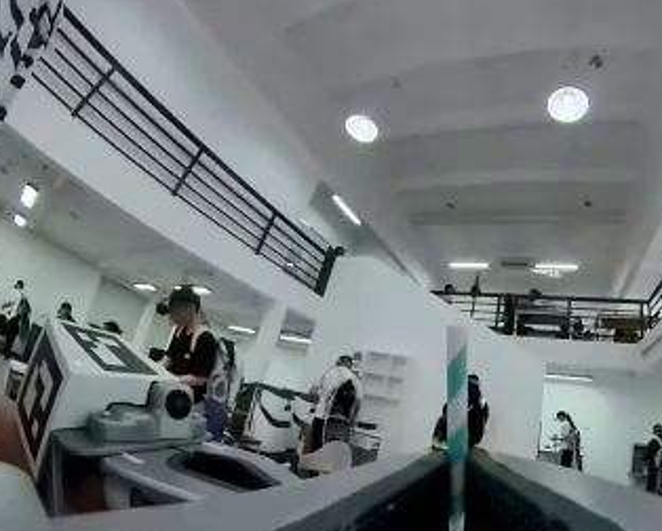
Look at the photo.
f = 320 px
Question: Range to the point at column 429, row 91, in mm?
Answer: It's about 4886 millimetres away.

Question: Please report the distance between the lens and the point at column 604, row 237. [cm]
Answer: Estimated at 567.7 centimetres.

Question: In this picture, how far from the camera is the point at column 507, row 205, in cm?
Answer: Somewhere near 636.9 centimetres.

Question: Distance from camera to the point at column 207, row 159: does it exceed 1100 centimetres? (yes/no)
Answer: no

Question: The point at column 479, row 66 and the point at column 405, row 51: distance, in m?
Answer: Just about 1.148 metres.

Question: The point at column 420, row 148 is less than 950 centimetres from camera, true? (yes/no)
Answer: yes

